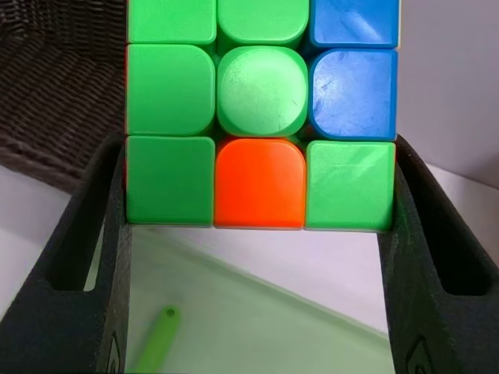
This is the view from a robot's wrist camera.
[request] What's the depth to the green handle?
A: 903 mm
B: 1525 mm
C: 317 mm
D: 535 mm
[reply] C
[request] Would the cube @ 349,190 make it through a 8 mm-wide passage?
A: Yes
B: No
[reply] B
